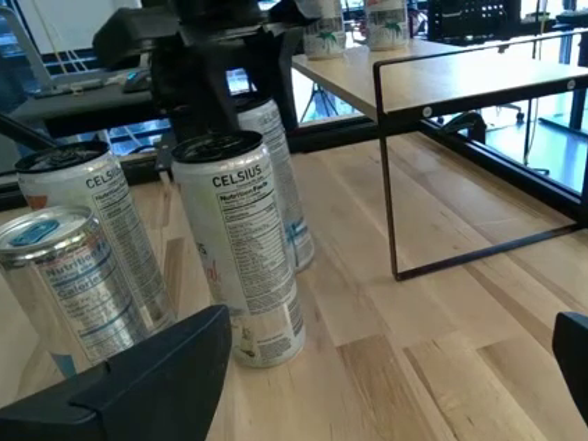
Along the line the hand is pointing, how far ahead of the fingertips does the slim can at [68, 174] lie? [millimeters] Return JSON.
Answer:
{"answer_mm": 165}
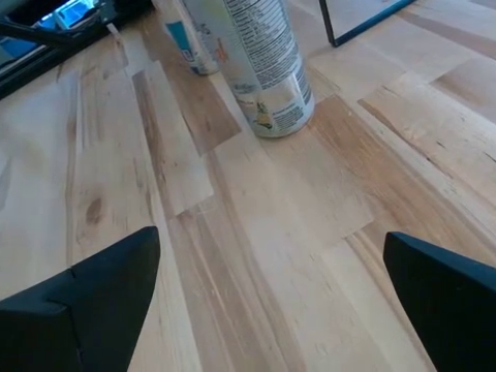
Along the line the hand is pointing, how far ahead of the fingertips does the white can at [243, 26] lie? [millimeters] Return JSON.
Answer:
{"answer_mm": 124}
